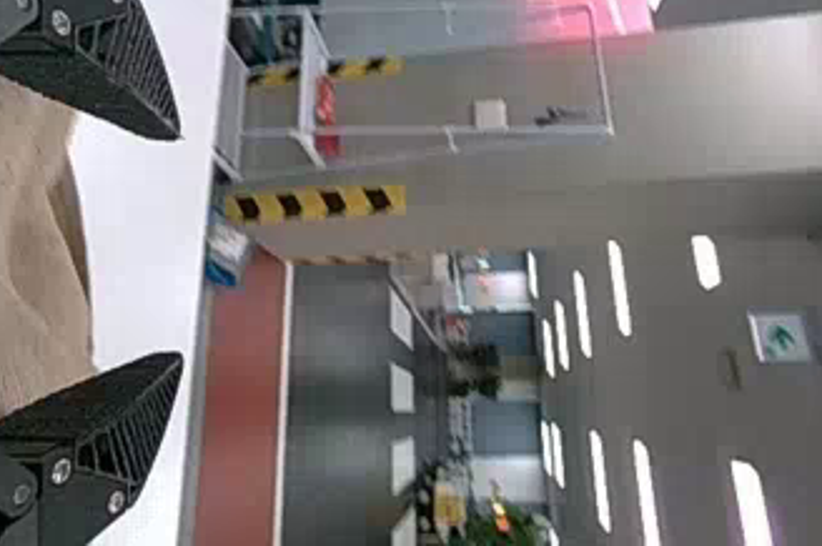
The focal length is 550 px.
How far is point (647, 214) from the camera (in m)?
2.346
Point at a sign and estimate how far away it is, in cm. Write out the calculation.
Pixel: (780, 336)
Opposite edges: (781, 311), (781, 361)
Apparent size = 361 − 311 = 50 px
Real size ≈ 24.5 cm
Depth = focal length × real size / apparent size = 550 × 24.5 / 50 = 269.5 cm
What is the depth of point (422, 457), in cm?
888.1
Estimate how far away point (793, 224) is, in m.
2.450
